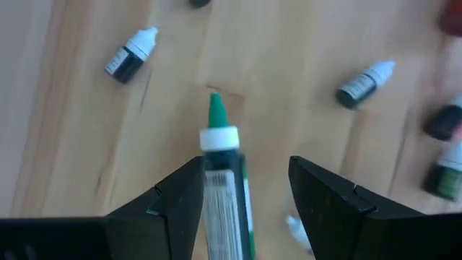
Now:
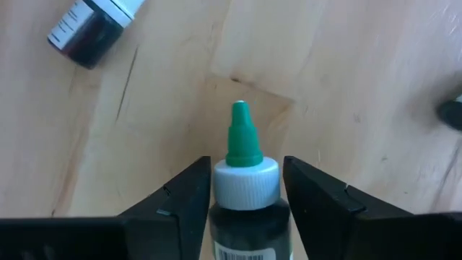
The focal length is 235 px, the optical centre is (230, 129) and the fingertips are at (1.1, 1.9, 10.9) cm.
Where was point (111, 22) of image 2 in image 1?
[137, 58]
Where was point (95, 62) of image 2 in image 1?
[127, 81]
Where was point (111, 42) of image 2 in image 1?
[136, 70]
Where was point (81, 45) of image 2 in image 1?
[122, 72]
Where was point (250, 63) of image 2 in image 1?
[218, 74]
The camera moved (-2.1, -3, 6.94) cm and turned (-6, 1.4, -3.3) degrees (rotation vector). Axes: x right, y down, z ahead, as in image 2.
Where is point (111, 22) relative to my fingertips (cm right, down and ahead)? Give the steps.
In image 1: (137, 58)
Lens distortion: small
Without the rotation = (137, 58) rotated by (6, -1.4, 3.3) degrees = (132, 24)
Parallax in x = 132 - 111 = 21 px
Pixels from centre = 132 - 230 = -98 px
Depth = (focal length * move right - pixels from centre * move ahead) / parallax = (235 * (-2.1) - (-98) * 6.94) / 21 = (-493.5 - (-680.12)) / 21 = 186.62 / 21 = 8.9 cm
Right of the camera = (x - centre x) * depth / focal length = (111 - 230) * 8.9 / 235 = -4.5 cm
Down from the camera = (y - centre y) * depth / focal length = (22 - 129) * 8.9 / 235 = -4.1 cm
Offset = (right, down, depth) - fingertips = (-4.5, -4.1, 8.9) - (1.1, 1.9, 10.9) = (-5.6, -6.0, -2.0) cm
Between the fingers? no
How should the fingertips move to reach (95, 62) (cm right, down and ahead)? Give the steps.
In image 1: (127, 81)
Lens distortion: small
Without the rotation = (127, 81) rotated by (6, -1.4, 3.3) degrees = (121, 48)
Parallax in x = 121 - 95 = 26 px
Pixels from centre = 121 - 230 = -109 px
Depth = (focal length * move right - pixels from centre * move ahead) / parallax = (235 * (-2.1) - (-109) * 6.94) / 26 = (-493.5 - (-756.46)) / 26 = 262.96 / 26 = 10.1 cm
Right of the camera = (x - centre x) * depth / focal length = (95 - 230) * 10.1 / 235 = -5.8 cm
Down from the camera = (y - centre y) * depth / focal length = (62 - 129) * 10.1 / 235 = -2.9 cm
Offset = (right, down, depth) - fingertips = (-5.8, -2.9, 10.1) - (1.1, 1.9, 10.9) = (-6.9, -4.8, -0.8) cm
Between the fingers? no
